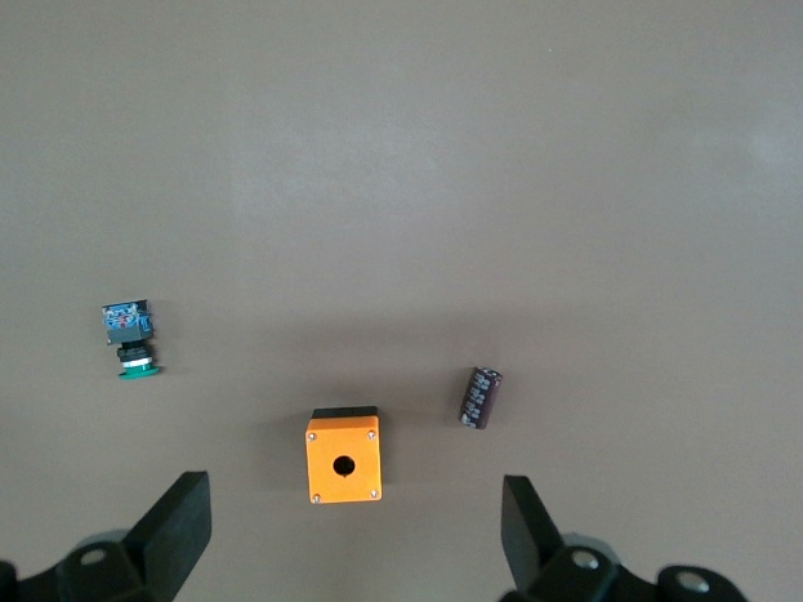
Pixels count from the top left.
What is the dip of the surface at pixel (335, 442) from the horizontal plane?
roughly 4°
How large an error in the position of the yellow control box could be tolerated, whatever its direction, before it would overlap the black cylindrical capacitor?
roughly 91 millimeters
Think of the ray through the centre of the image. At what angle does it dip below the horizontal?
roughly 81°
